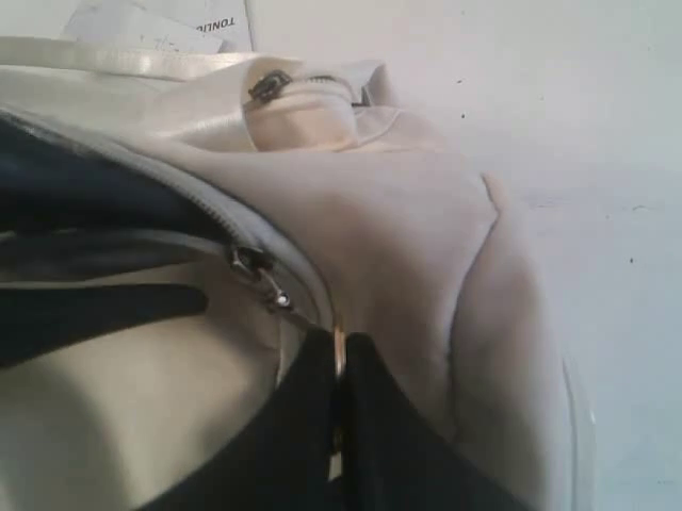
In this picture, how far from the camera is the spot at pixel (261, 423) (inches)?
3.1 inches.
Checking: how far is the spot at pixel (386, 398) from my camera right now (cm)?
8.9 centimetres.
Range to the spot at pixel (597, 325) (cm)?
27.5 centimetres.
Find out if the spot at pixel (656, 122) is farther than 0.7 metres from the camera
No.
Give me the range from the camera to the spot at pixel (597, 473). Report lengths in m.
0.259 metres.
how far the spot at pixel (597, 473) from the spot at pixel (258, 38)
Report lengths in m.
0.318 metres.
